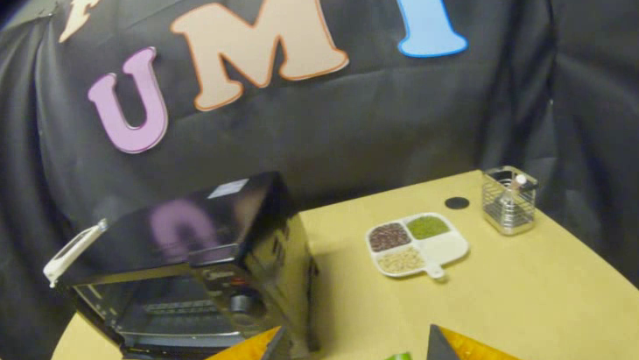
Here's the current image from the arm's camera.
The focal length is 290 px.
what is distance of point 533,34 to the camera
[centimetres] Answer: Approximately 50.3 cm
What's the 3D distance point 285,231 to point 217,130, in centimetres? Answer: Approximately 43.4 cm
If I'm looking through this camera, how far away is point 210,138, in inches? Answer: Approximately 25.8 in
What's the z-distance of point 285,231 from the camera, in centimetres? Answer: Approximately 32.5 cm
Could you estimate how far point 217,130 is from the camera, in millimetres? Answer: Approximately 649 mm
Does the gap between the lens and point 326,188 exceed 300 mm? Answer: Yep
